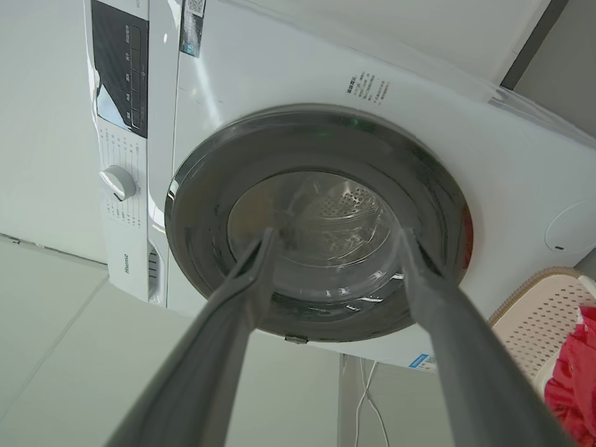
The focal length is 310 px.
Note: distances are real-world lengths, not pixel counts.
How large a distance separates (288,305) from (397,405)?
70.3 centimetres

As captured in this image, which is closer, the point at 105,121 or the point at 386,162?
the point at 386,162

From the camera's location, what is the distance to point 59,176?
4.797ft

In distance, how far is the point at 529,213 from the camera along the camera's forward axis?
17.27 inches

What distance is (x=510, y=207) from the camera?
0.436 meters

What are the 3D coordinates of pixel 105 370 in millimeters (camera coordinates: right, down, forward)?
(-794, 612, 1354)

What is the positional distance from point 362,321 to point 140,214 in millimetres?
448

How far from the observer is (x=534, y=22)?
0.739 m

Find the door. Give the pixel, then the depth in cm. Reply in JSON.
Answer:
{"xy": [317, 223], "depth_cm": 57.2}

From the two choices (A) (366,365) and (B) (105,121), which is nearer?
(B) (105,121)

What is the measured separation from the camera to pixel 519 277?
518 millimetres

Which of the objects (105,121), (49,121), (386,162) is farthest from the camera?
(49,121)

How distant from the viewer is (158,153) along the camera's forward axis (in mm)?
470

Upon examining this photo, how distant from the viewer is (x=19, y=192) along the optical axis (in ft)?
5.127

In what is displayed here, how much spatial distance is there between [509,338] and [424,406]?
491mm

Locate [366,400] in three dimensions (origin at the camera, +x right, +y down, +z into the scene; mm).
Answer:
(289, 755, 1285)

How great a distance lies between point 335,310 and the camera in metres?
0.624

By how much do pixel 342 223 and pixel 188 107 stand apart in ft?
1.007
